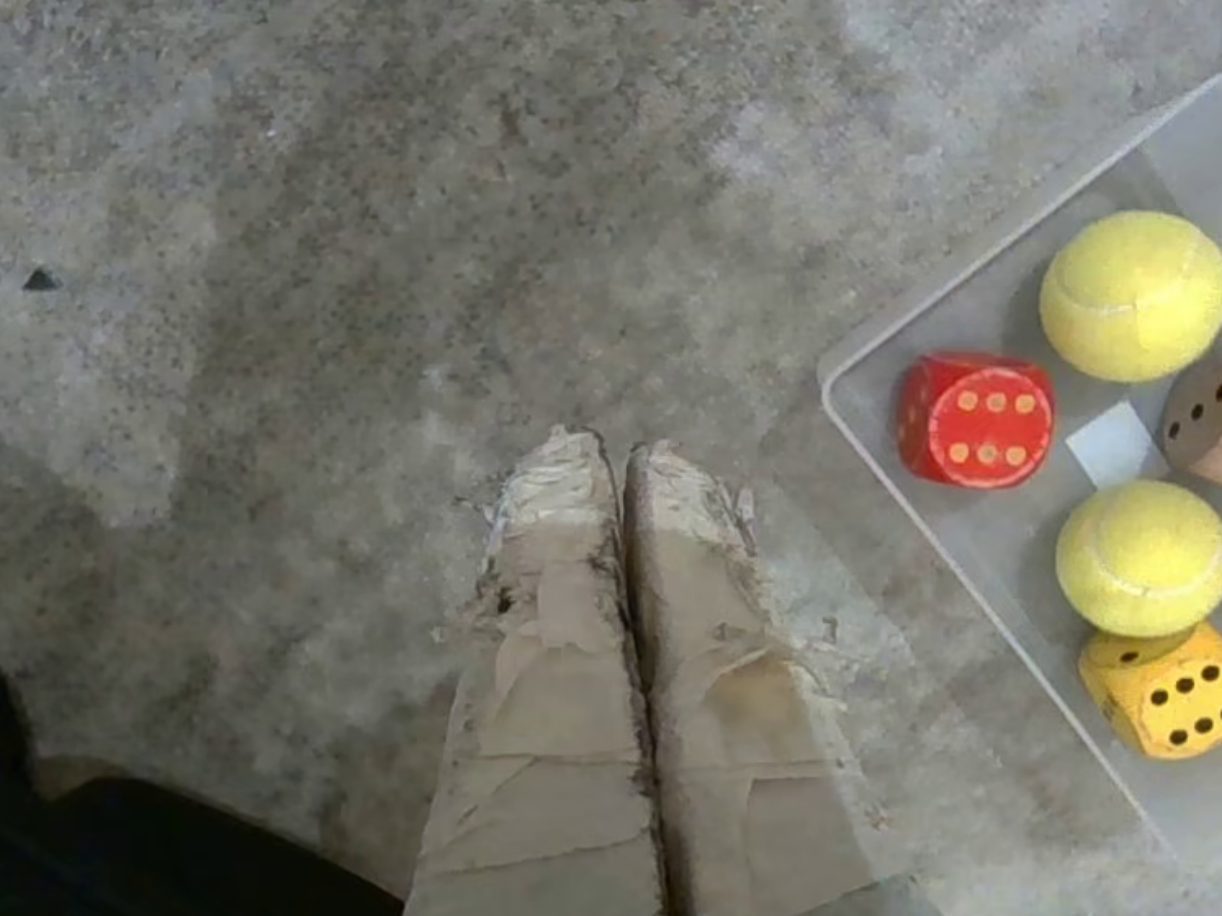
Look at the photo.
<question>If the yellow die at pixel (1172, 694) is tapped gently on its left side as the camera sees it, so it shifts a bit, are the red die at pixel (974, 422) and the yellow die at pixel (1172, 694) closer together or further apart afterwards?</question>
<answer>further apart</answer>
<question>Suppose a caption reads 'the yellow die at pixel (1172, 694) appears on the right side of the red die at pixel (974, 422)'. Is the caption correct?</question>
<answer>yes</answer>
